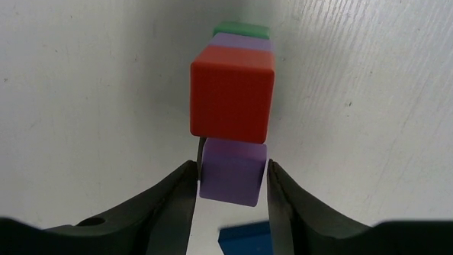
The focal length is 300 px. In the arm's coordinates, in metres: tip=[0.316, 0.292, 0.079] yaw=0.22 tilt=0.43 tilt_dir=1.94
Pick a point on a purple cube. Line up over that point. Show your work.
Purple cube: pixel (232, 165)
Going straight down, the gripper lands at: (231, 166)
Gap right in the picture ≈ 0.001 m
Gap up in the picture ≈ 0.006 m
Picture right, in the arm's axes = (cos(yaw), sin(yaw)) = (cos(0.22), sin(0.22)) = (0.976, 0.218)
Picture up, in the arm's axes = (-sin(yaw), cos(yaw)) = (-0.218, 0.976)
Move = gap right × picture right + gap up × picture up = 0.001 × (0.976, 0.218) + 0.006 × (-0.218, 0.976) = (0.000, 0.006) m
Goal = tip + move = (0.316, 0.292) + (0.000, 0.006) = (0.316, 0.298) m
Distance to move = √(0.000² + 0.006²) = 0.006 m
Already lined up (within 0.02 m)? 0.006 < 0.02, so yes
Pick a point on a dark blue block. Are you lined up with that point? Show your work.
Dark blue block: pixel (246, 243)
Going straight down, the gripper lands at: (231, 166)
Gap right in the picture ≈ 0.005 m
Gap up in the picture ≈ -0.112 m
Picture right, in the arm's axes = (cos(yaw), sin(yaw)) = (cos(0.22), sin(0.22)) = (0.976, 0.218)
Picture up, in the arm's axes = (-sin(yaw), cos(yaw)) = (-0.218, 0.976)
Move = gap right × picture right + gap up × picture up = 0.005 × (0.976, 0.218) + (-0.112) × (-0.218, 0.976) = (0.029, -0.108) m
Goal = tip + move = (0.316, 0.292) + (0.029, -0.108) = (0.345, 0.184) m
Distance to move = √(0.029² + (-0.108)²) = 0.112 m
Lined up (within 0.02 m)? 0.112 ≥ 0.02, so no
